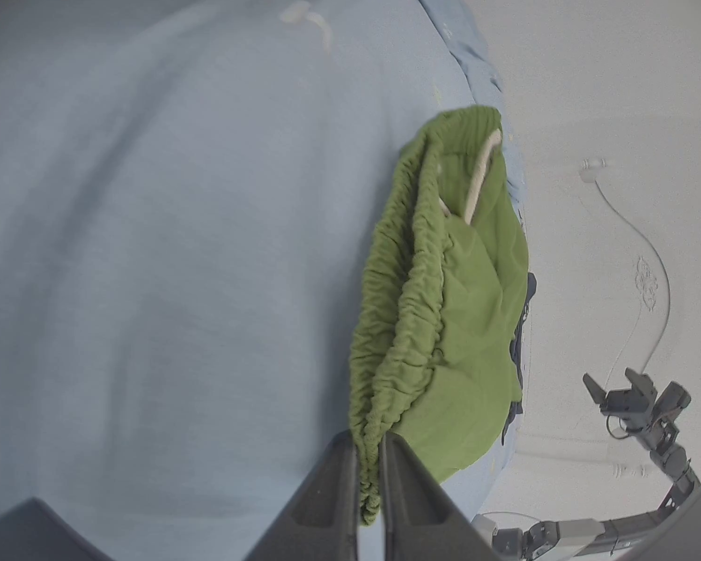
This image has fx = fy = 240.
sensor-to-spot at pixel (358,209) distance (cm)	11.4
the spot at pixel (278,343) depth value (cm)	7.9
closer one (the spot at pixel (211,394), the spot at pixel (299,198))	spot at pixel (211,394)
farther one between the spot at pixel (276,158) and the spot at pixel (477,114)	spot at pixel (477,114)
the spot at pixel (350,118) depth (cm)	11.0
